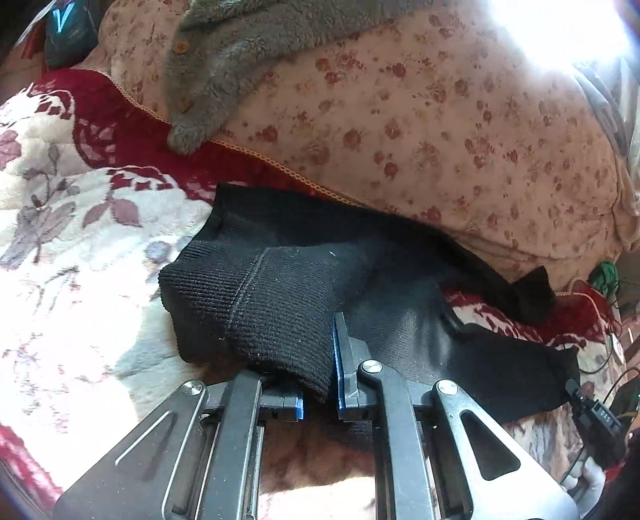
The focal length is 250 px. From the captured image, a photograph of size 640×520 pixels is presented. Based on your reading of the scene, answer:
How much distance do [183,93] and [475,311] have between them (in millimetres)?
514

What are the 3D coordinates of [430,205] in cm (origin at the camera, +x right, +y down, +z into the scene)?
(16.7, -8.3, 32.7)

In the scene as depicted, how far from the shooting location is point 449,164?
310 mm

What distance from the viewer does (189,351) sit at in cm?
10.9

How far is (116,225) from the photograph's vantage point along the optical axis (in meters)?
0.178

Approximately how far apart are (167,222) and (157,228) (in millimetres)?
12

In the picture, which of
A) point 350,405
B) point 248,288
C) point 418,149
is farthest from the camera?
point 418,149

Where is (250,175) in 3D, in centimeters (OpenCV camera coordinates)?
(-8.7, -11.2, 29.8)

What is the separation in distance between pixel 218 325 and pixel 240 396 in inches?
1.22

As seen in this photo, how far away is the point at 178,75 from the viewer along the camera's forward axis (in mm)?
248

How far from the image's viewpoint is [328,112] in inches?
11.55

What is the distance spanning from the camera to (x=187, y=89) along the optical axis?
0.832ft

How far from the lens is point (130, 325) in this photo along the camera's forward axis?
0.415 ft

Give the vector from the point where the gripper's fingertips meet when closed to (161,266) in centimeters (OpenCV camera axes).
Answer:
(-12.1, -3.1, 3.4)

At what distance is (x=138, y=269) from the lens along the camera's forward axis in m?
0.154

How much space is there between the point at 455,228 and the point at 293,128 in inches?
11.03

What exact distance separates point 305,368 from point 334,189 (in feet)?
0.957

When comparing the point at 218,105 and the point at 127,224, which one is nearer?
the point at 127,224

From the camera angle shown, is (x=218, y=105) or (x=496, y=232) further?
(x=496, y=232)

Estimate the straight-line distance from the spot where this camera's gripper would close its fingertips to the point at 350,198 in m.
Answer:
0.245

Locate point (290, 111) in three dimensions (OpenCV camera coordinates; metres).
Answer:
(-0.037, -0.208, 0.293)

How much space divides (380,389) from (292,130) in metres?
0.327

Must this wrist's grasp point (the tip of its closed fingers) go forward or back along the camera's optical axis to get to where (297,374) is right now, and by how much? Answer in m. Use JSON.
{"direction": "back", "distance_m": 0.057}

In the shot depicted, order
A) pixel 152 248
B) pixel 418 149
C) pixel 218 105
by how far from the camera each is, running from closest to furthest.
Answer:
pixel 152 248 → pixel 218 105 → pixel 418 149

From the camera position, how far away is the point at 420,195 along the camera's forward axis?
12.77 inches

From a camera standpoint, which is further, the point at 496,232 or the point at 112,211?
the point at 496,232

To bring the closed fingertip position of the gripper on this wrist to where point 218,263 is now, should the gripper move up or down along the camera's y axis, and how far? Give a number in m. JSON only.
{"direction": "up", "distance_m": 0.034}
